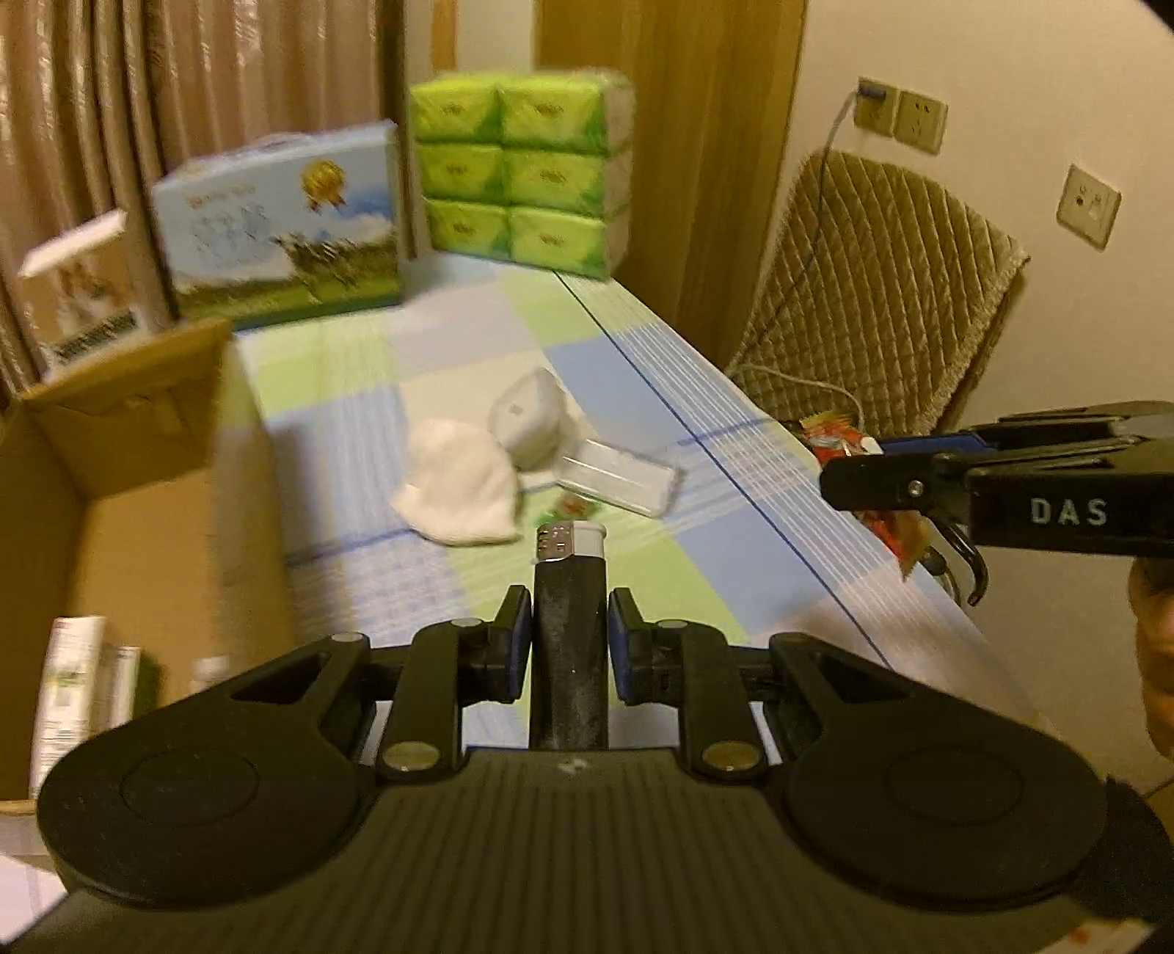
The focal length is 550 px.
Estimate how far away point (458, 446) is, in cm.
36.6
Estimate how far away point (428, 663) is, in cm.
8.6
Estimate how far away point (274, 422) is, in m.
0.45
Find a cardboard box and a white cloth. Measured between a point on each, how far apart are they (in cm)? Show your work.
Cardboard box: at (136, 465), depth ≈ 35.7 cm
White cloth: at (458, 494), depth ≈ 36.5 cm
Offset in the image plane ≈ 29.4 cm
Depth offset = 36.5 − 35.7 = 0.8 cm
Straight-line distance = √(offset in the image plane² + depth offset²) = √(29.4² + 0.8²) = 29.4 cm
